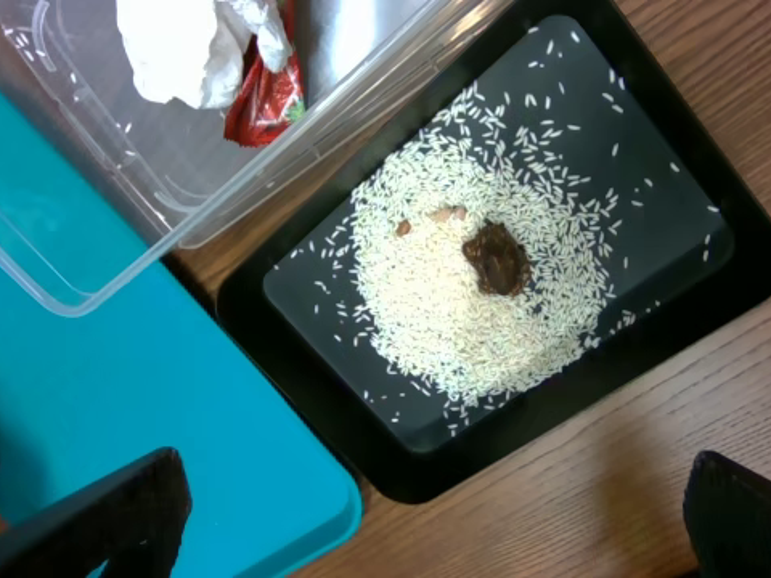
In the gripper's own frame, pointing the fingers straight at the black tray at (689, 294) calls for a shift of 145 millimeters to the right and 56 millimeters down.
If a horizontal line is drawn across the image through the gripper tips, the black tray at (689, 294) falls above it.
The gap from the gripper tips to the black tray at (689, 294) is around 252 millimeters.
